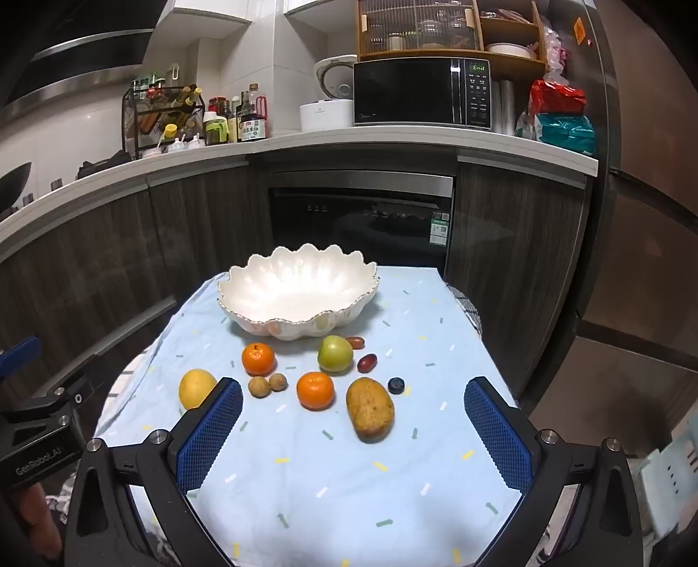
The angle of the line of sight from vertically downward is 63 deg.
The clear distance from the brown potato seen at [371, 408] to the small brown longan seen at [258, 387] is 10.0 cm.
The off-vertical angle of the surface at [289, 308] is 88 deg.
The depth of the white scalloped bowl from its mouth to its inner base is 6.4 cm.
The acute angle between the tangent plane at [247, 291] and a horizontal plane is 48 deg.
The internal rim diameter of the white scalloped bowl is 26.9 cm.
